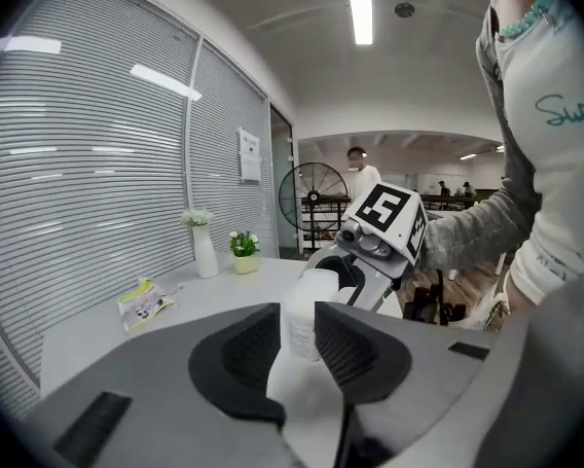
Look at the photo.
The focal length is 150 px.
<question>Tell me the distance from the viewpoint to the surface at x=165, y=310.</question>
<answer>410 millimetres.</answer>
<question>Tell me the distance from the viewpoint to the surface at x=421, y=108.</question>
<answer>1694 millimetres.</answer>
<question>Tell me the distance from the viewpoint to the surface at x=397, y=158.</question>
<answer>3164 millimetres.</answer>
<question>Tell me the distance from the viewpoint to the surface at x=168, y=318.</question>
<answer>383 millimetres.</answer>
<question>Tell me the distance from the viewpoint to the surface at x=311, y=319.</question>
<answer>124 millimetres.</answer>
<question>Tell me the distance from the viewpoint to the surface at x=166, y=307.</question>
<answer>413 millimetres.</answer>
